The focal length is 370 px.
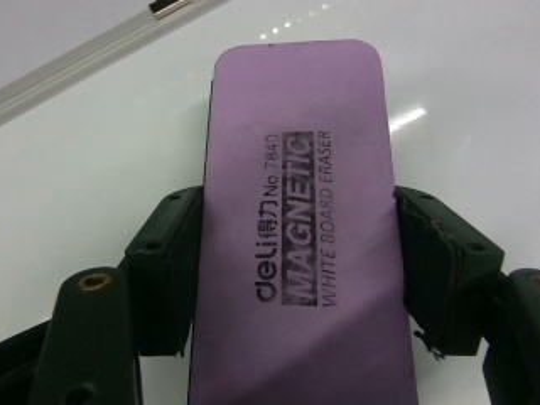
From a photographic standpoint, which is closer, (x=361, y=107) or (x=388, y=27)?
(x=361, y=107)

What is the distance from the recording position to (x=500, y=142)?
127 mm

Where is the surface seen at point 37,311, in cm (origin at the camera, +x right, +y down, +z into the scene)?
(-7.9, 3.7, 12.2)

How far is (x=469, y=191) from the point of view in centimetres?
12.2

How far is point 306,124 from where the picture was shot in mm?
93

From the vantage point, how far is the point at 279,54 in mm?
101

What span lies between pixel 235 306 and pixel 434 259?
42 mm

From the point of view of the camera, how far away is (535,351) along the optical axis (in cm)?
5.2

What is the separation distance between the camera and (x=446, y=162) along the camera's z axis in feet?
0.416

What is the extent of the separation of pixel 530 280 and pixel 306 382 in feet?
0.149

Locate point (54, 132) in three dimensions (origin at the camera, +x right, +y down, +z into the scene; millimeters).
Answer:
(-88, -29, 146)

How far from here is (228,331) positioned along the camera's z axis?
0.078 m

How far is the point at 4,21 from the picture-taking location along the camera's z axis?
0.609 feet

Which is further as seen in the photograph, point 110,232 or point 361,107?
point 110,232

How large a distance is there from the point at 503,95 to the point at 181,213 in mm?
124

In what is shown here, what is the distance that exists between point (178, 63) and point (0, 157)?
0.267ft

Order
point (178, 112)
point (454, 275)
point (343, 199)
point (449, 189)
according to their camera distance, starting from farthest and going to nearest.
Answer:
point (178, 112) → point (449, 189) → point (343, 199) → point (454, 275)

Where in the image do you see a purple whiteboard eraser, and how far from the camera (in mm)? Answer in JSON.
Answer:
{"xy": [301, 228], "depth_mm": 84}
